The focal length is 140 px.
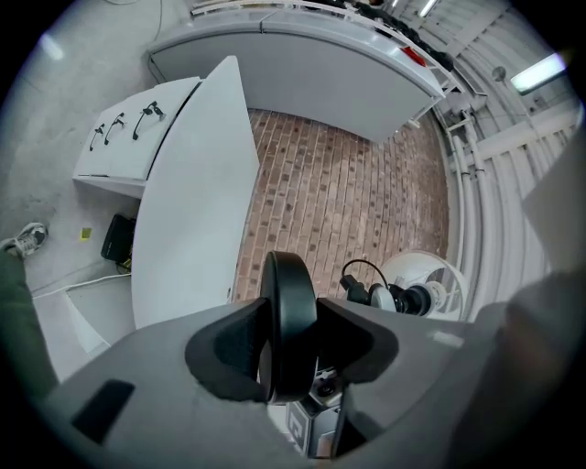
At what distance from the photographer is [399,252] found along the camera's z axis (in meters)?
0.85

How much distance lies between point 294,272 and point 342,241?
0.77 meters

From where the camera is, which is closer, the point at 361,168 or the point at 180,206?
the point at 180,206

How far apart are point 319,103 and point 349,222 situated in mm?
729

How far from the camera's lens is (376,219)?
0.84 meters

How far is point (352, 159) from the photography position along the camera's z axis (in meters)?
0.84

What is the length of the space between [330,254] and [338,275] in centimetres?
14.2

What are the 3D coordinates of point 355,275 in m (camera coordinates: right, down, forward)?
(0.393, 0.281, 0.803)

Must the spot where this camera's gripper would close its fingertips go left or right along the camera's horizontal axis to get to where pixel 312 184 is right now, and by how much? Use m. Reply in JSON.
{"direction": "right", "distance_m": 0.109}

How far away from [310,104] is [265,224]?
0.76 m

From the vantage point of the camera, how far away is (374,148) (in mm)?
874

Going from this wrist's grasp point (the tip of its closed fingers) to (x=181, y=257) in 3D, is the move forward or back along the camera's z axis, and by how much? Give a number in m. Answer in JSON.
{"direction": "forward", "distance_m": 0.149}

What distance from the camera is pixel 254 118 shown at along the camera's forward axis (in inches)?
30.94

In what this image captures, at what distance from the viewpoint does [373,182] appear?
2.795 feet

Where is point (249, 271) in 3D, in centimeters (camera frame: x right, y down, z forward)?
(-24.4, 23.0, 73.7)

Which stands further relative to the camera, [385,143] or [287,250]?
[385,143]

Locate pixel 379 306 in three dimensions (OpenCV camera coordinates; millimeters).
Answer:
(84, 74, 112)

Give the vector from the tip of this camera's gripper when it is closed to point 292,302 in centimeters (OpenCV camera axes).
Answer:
(-0.8, -1.0, -3.2)

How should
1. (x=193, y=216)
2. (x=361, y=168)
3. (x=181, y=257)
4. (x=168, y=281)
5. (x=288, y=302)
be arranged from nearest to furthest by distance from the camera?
(x=288, y=302) < (x=168, y=281) < (x=181, y=257) < (x=193, y=216) < (x=361, y=168)

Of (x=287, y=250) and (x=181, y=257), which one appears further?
(x=287, y=250)

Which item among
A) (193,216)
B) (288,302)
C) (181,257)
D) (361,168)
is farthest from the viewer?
(361,168)

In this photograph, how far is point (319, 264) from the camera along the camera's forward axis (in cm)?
78.2

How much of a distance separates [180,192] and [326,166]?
80.9 cm

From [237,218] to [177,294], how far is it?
0.42 m

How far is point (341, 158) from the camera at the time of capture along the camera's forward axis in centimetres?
83.6

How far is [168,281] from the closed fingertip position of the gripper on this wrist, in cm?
29.0

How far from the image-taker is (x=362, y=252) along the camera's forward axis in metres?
0.81
